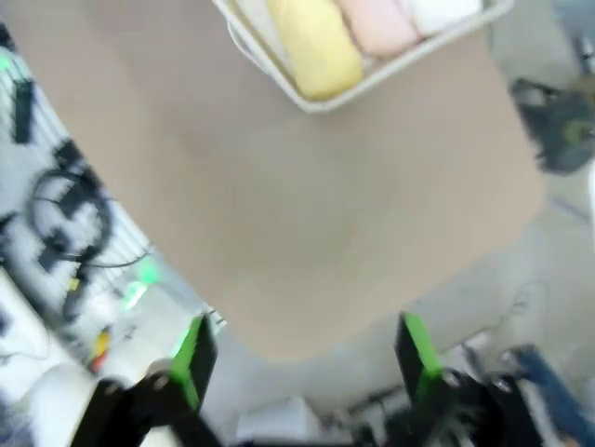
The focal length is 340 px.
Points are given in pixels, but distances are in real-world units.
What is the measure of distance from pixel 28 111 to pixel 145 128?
1.306 ft

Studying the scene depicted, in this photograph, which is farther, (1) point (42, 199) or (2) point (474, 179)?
(1) point (42, 199)

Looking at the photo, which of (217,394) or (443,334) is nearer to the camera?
(443,334)

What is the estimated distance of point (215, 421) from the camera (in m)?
2.062

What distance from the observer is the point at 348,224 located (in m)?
0.498

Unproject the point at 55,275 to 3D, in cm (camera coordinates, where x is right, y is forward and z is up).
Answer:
(-60.9, 69.0, -11.0)

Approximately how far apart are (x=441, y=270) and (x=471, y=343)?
1644 mm

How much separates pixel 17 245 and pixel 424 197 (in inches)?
36.82

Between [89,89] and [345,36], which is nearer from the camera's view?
[345,36]

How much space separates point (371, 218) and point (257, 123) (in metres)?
0.215

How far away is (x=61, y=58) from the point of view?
15.10 inches

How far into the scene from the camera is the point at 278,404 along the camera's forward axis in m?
1.950

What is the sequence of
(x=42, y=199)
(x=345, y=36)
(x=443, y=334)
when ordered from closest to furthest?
1. (x=345, y=36)
2. (x=42, y=199)
3. (x=443, y=334)

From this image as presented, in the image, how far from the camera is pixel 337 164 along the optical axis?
462 millimetres

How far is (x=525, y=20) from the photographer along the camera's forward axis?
1.090 m

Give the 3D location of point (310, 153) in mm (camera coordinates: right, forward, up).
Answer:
(17, 456, 107)

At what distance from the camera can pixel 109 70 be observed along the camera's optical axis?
0.400 meters

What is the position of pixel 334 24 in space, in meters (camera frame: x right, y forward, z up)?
(0.041, 0.334, 0.235)

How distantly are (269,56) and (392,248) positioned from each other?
333 millimetres

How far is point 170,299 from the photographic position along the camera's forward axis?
689mm

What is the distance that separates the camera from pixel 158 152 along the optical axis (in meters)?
0.452

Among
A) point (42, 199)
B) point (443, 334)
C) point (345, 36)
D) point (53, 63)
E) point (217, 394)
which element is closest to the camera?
point (345, 36)

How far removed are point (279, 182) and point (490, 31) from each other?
1.363 m
